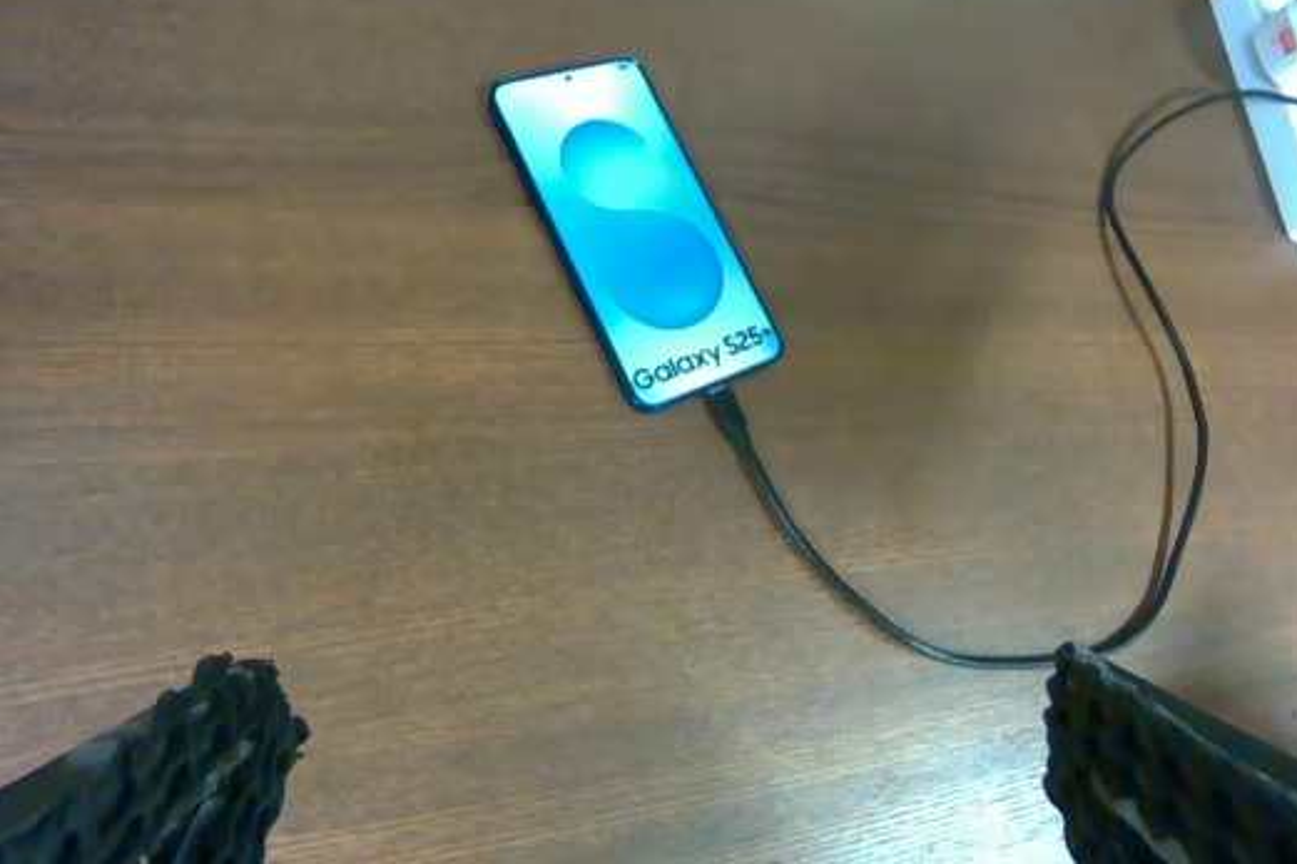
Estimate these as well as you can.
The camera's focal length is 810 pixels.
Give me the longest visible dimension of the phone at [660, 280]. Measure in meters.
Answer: 0.155 m.
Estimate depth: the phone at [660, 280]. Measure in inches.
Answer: 13.3 in.
